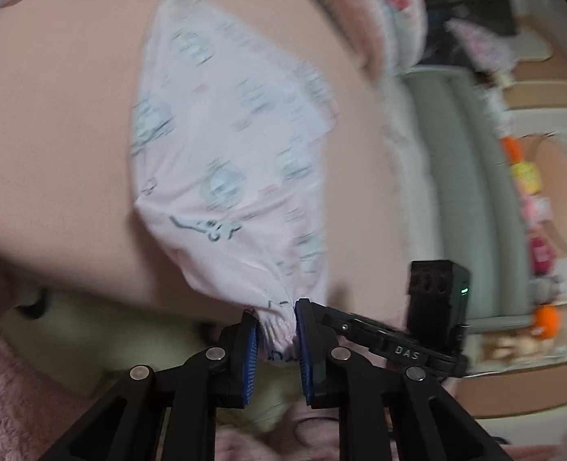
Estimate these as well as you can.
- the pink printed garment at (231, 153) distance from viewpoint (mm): 190
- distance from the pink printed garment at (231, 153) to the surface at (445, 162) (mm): 1318
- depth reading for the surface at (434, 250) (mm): 952
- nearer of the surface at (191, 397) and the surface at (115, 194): surface at (191, 397)
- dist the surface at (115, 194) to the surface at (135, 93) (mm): 75
